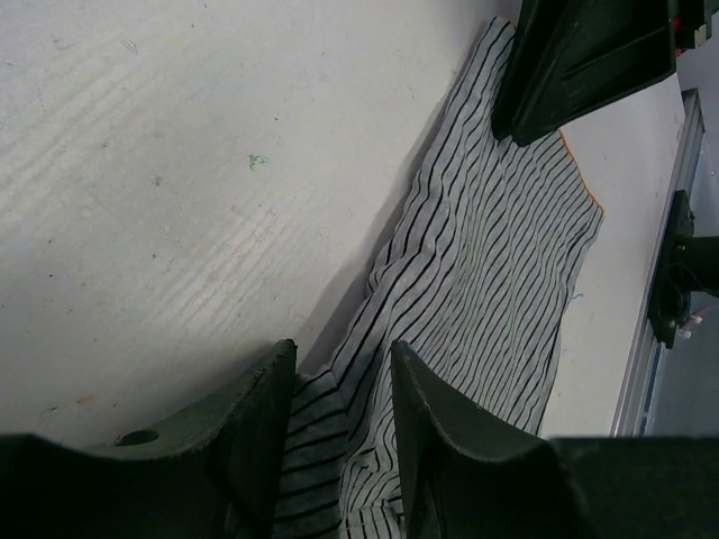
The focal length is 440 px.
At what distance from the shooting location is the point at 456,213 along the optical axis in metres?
0.205

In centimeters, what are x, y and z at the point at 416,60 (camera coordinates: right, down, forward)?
(2.2, -9.6, 19.6)

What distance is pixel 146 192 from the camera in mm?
117

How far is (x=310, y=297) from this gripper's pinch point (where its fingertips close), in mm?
21

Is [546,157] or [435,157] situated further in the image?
[546,157]

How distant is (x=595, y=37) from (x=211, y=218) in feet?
0.640

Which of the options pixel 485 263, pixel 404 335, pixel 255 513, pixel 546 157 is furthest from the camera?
pixel 546 157

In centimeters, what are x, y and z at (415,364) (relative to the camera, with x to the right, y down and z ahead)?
(1.3, 2.5, 11.8)

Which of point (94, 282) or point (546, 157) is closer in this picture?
point (94, 282)

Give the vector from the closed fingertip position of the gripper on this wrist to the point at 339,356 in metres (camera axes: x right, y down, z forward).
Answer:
(-0.002, 0.006, 0.011)

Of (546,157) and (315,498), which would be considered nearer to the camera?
(315,498)

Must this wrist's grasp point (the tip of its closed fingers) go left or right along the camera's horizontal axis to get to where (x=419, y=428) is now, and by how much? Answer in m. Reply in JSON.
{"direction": "right", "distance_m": 0.018}

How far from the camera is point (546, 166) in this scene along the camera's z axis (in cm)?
27.7

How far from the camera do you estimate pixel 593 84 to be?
0.216m

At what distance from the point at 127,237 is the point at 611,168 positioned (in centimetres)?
39.5

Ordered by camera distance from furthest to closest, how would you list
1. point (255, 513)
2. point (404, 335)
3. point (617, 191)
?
point (617, 191), point (404, 335), point (255, 513)

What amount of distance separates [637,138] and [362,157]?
1.289 ft

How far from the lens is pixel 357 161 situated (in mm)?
171

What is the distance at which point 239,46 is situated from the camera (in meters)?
0.136

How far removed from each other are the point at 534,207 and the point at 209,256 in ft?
0.680

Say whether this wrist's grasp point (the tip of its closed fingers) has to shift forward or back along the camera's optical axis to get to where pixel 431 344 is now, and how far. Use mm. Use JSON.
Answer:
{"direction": "forward", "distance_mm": 47}

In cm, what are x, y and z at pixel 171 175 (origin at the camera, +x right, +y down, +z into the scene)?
(-5.5, -2.7, 12.1)

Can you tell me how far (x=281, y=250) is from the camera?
0.146m

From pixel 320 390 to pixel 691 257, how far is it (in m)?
0.490

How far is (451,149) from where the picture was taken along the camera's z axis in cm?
20.6

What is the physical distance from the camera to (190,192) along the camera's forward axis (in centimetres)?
12.5

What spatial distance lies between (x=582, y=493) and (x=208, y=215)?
120mm
